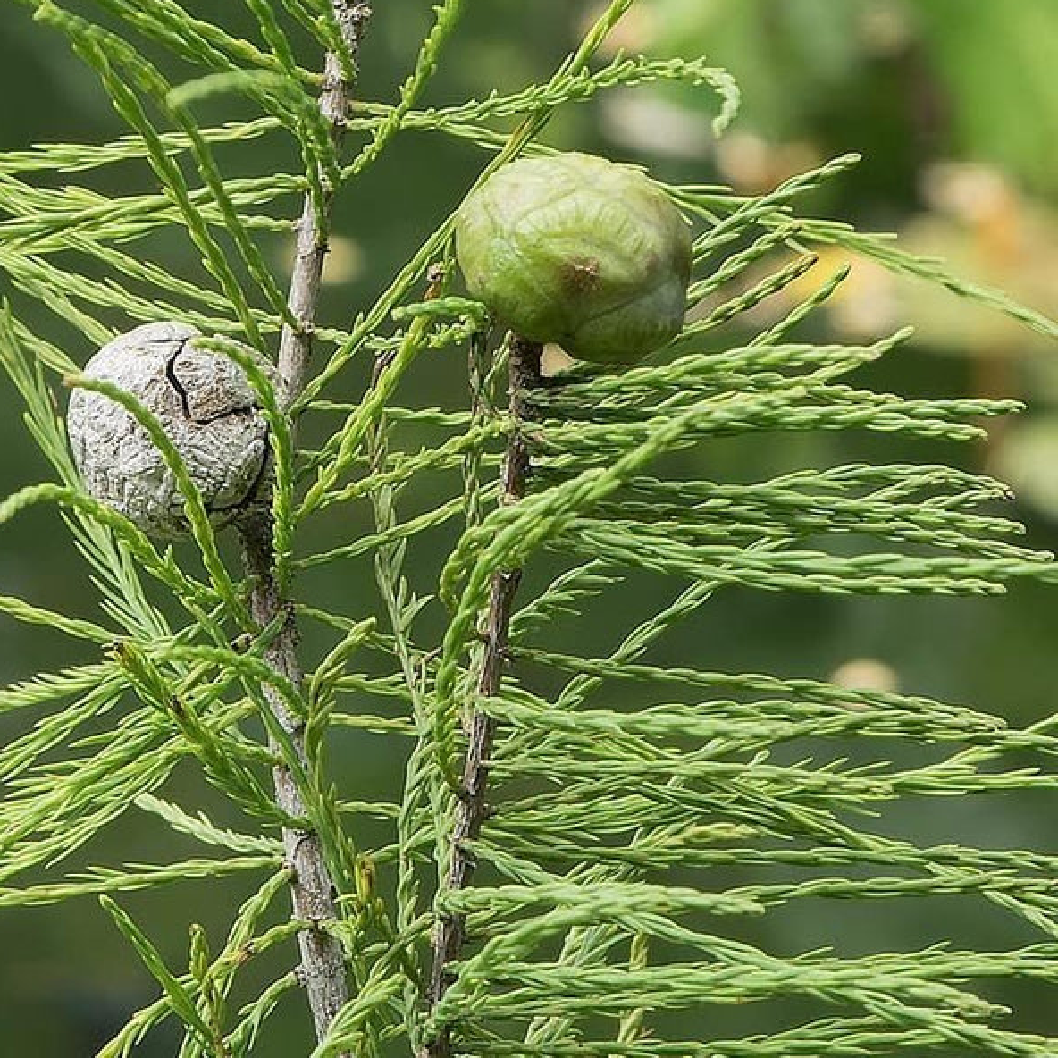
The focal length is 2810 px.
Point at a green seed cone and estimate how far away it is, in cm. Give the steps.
Position in the image: (578, 256)
Edge pixels: (465, 201), (685, 308)
Apparent size = √((685 - 465)² + (308 - 201)²) = 245 px
Real size ≈ 2.5 cm
Depth = focal length × real size / apparent size = 2810 × 2.5 / 245 = 28.7 cm
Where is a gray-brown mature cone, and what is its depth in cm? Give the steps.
Position in the image: (184, 415)
Edge pixels: (104, 347), (236, 515)
Apparent size = √((236 - 104)² + (515 - 347)²) = 214 px
Real size ≈ 2.4 cm
Depth = focal length × real size / apparent size = 2810 × 2.4 / 214 = 31.5 cm
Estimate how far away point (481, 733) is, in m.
0.318
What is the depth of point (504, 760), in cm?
32.3
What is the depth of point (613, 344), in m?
0.292
